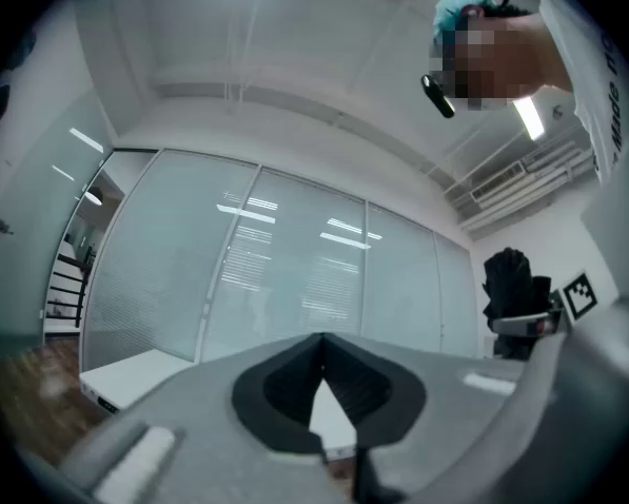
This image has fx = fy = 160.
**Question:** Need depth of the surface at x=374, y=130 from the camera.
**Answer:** approx. 232 centimetres

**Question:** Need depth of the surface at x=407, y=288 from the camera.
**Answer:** approx. 171 centimetres

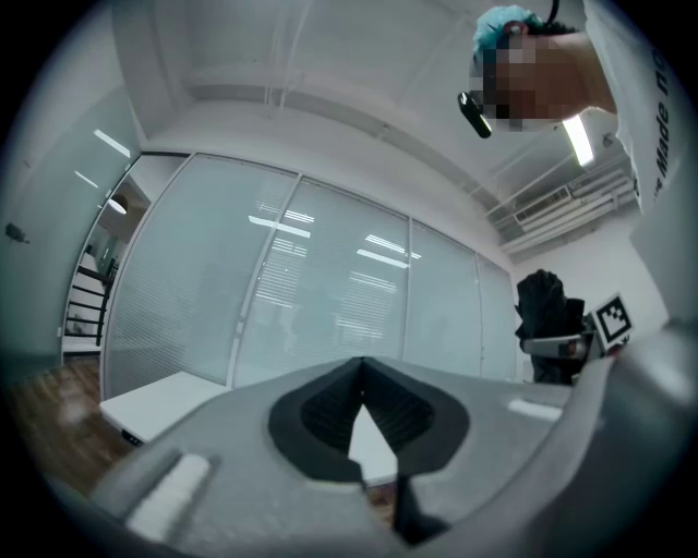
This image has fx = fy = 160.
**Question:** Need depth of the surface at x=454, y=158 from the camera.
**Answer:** approx. 209 centimetres

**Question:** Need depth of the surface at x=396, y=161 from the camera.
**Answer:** approx. 218 centimetres

